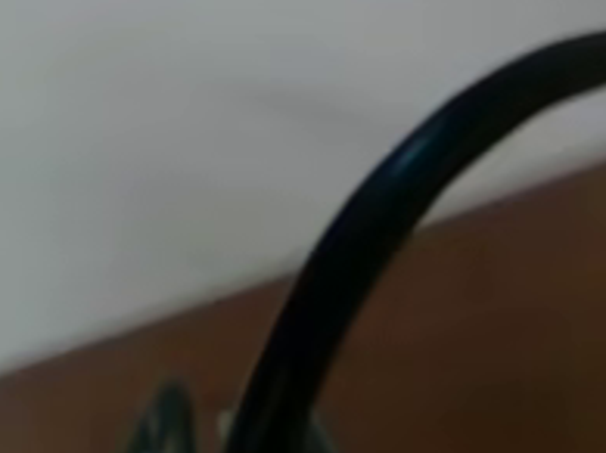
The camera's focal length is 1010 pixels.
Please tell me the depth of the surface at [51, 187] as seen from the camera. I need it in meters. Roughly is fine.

Approximately 0.57 m

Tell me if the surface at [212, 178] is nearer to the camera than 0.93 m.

Yes

